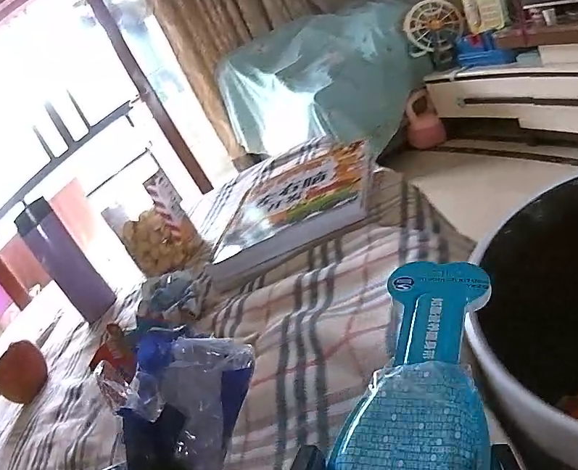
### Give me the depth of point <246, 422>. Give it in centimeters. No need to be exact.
24 cm

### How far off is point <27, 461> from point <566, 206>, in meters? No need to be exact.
0.53 m

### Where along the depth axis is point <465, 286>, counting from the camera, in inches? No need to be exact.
6 in

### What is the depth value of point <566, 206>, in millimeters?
225 mm

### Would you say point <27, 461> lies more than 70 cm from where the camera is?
Nope

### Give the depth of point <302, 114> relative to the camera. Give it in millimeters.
1862 mm

